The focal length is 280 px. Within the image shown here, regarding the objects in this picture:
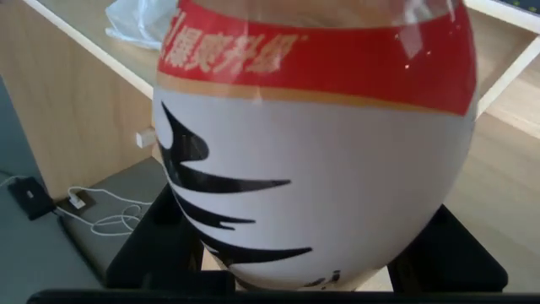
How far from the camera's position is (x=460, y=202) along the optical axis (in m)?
0.33

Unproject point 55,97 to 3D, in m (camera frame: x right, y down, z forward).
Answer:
(-0.716, -0.188, 0.928)

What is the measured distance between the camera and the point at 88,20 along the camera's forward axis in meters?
0.40

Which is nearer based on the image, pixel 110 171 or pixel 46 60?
pixel 46 60

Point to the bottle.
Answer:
(312, 144)

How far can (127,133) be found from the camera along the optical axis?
4.067 ft

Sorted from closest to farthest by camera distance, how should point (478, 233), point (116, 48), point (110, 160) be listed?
point (478, 233), point (116, 48), point (110, 160)

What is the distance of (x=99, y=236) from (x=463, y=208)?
126.3cm

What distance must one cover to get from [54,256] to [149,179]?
45.9 cm

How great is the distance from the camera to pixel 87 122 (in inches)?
41.88

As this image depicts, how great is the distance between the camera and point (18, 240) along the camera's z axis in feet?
3.52

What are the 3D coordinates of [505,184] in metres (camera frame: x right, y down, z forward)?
(0.331, 0.043, 0.388)

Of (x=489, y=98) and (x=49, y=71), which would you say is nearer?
(x=489, y=98)

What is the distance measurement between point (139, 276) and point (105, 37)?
40.7 centimetres

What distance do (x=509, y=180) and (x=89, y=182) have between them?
4.653ft

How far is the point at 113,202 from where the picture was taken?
1.23m

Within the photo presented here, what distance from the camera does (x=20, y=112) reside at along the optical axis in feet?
2.87

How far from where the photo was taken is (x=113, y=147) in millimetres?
1220
